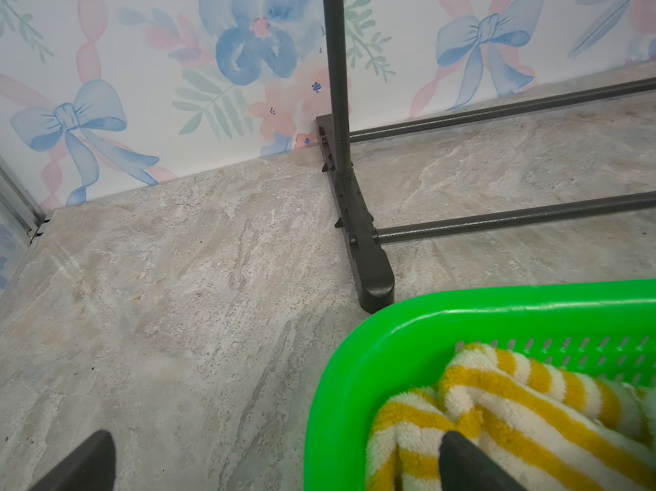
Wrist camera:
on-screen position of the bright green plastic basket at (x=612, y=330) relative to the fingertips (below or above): above
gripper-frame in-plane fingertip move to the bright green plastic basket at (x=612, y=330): 5.3 in right, 0.1 in up
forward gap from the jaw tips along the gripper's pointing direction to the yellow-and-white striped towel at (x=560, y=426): 0.8 in
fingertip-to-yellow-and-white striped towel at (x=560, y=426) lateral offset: 4.0 in right
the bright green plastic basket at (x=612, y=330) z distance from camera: 5.3 in
